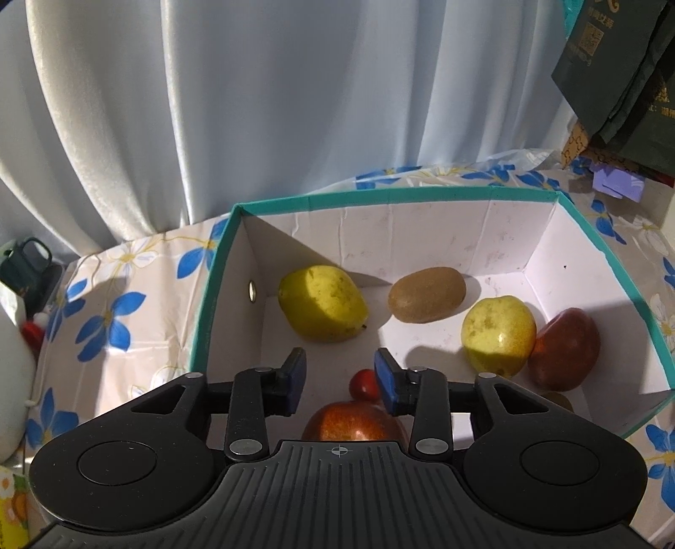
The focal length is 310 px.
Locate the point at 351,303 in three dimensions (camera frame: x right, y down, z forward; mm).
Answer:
(11, 19, 243)

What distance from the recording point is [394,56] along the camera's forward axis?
1.057 feet

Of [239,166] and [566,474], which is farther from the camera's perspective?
[239,166]

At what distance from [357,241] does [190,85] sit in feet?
0.776

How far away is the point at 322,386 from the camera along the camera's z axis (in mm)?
239

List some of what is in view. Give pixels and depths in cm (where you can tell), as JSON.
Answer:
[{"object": "kiwi", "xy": [426, 294], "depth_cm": 25.4}, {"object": "red apple", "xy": [355, 422], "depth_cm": 16.4}, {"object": "yellow pear", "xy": [323, 308], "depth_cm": 23.2}, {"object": "small tomato", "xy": [364, 385], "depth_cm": 21.5}, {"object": "teal box", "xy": [612, 258]}, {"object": "yellow apple", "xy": [498, 332], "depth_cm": 20.6}]

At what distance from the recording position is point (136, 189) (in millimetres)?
318

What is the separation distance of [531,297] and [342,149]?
30.7 cm

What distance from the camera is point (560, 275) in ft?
0.815

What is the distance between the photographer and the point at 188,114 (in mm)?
277

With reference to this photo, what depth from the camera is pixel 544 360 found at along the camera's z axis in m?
0.197

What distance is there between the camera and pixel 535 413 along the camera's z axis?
6.5 cm

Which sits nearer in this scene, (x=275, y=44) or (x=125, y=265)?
(x=275, y=44)

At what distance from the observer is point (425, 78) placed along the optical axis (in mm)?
358

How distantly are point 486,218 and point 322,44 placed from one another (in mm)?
265

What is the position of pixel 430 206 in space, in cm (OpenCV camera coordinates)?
(7.4, -5.8, 24.1)

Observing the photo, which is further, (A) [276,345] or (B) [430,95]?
(B) [430,95]

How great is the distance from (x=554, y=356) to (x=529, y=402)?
6.25 inches
